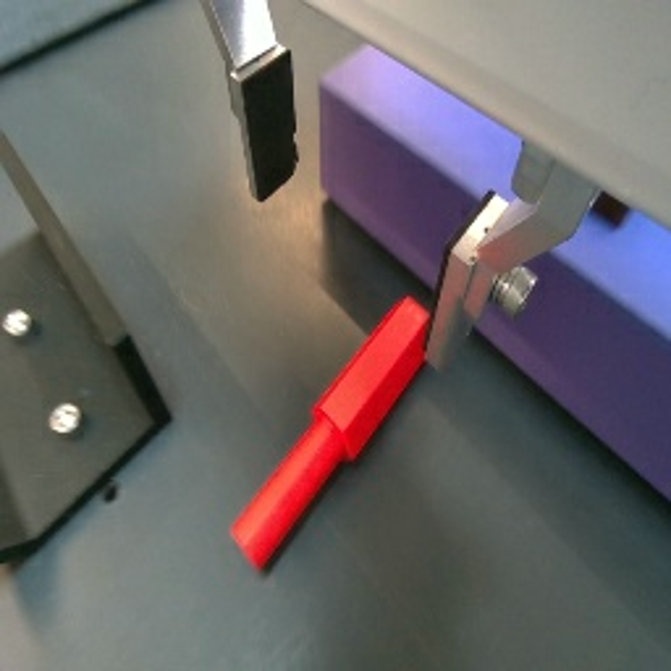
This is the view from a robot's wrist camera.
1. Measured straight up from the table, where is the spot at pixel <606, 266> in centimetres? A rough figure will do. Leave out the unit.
5
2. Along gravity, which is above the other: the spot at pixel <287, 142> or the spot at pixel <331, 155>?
spot at pixel <287, 142>
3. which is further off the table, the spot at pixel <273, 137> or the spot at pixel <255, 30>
spot at pixel <255, 30>
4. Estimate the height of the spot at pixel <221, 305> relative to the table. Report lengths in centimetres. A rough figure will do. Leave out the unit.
0
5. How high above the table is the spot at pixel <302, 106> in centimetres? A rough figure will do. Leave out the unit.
0
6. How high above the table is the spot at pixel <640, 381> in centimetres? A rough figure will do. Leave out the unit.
4
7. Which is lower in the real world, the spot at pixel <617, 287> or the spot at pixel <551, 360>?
spot at pixel <551, 360>
